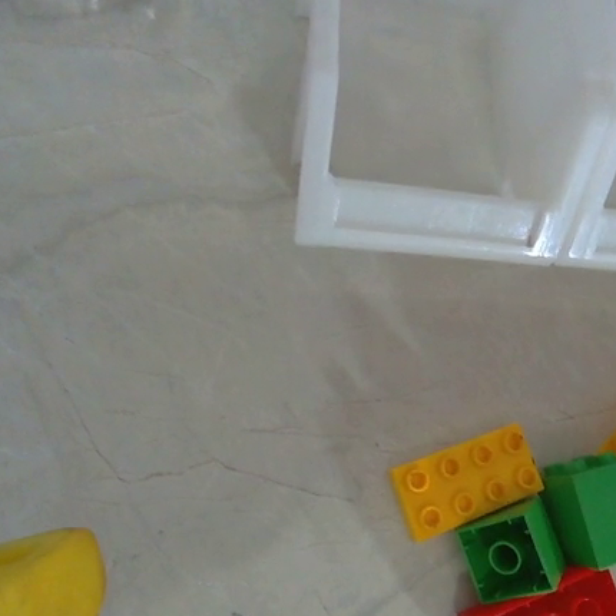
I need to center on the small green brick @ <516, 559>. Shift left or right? Right, I think.
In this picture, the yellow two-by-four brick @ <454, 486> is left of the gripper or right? It's right for the yellow two-by-four brick @ <454, 486>.
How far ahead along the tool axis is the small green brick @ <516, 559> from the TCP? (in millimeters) Estimated 100 millimeters.
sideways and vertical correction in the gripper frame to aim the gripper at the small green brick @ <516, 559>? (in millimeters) Go 56 millimeters to the right and 107 millimeters down.
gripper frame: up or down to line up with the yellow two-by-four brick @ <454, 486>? You'd move down.
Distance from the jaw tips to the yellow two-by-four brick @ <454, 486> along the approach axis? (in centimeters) Something like 11.9 centimeters.
